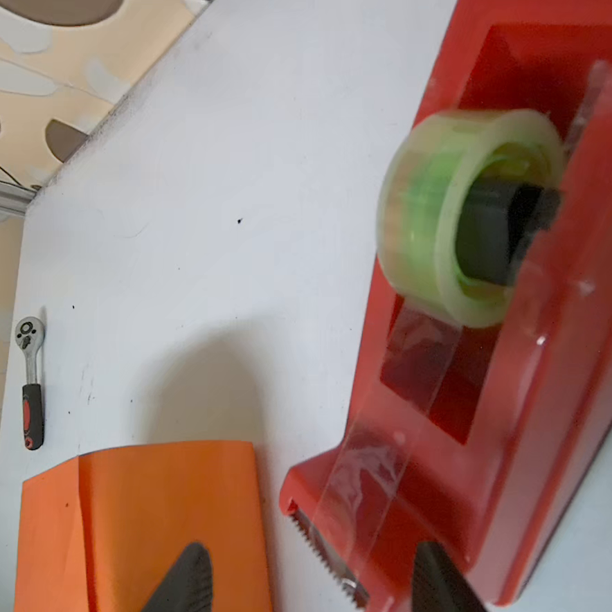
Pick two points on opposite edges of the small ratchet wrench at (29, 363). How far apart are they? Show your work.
Actual span: about 14.2 cm
Opposite edges: (29, 317), (29, 448)
Span in the image = 448 - 317 = 131 px
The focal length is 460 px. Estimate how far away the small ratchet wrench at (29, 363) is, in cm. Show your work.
Distance from the camera = focal length * actual span / span in the image = 460 * 14.2 / 131 = 49.9 cm
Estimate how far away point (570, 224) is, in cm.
8.8
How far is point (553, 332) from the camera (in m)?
0.092
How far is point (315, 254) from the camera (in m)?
0.234
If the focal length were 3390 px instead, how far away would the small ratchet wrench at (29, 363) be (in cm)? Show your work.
Distance from the camera = focal length * actual span / span in the image = 3390 * 14.2 / 131 = 367.5 cm
